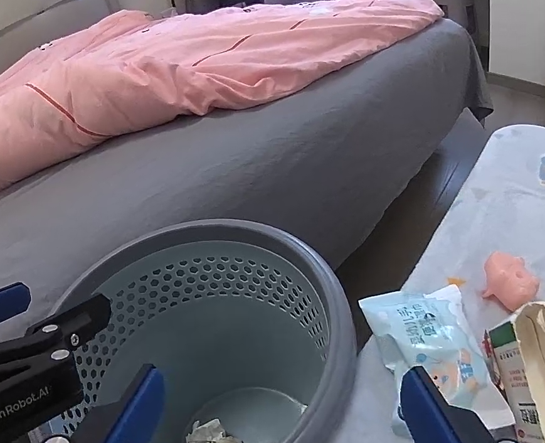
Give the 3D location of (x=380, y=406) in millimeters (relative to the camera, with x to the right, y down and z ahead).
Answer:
(66, 111, 208)

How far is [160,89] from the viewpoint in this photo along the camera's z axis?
0.488m

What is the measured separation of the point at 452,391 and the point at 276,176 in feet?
1.139

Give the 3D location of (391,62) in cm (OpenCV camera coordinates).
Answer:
(22.2, -31.0, 66.9)

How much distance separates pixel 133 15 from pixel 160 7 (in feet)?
3.324

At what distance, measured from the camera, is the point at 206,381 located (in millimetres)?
461

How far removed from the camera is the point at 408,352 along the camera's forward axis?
0.210 meters

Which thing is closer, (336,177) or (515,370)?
(515,370)

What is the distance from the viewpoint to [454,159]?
48.06 inches

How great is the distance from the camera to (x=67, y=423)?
0.831ft

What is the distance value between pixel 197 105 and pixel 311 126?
0.159m

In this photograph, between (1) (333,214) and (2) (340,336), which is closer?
(2) (340,336)

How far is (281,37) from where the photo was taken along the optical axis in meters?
0.627

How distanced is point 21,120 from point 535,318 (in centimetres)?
65.9

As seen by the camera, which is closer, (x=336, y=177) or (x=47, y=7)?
(x=336, y=177)

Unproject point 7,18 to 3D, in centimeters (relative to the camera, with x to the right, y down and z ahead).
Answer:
(-146.9, -119.4, 155.3)

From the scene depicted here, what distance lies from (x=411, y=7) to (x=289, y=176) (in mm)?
715

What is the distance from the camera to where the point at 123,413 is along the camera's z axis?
0.270 ft

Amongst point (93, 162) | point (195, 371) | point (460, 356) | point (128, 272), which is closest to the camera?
point (460, 356)

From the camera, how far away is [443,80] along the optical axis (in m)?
0.809

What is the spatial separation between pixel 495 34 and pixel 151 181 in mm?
1901

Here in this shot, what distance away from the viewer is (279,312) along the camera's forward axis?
14.67 inches

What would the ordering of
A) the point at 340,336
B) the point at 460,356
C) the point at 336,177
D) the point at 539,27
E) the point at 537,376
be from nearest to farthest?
the point at 537,376
the point at 460,356
the point at 340,336
the point at 336,177
the point at 539,27
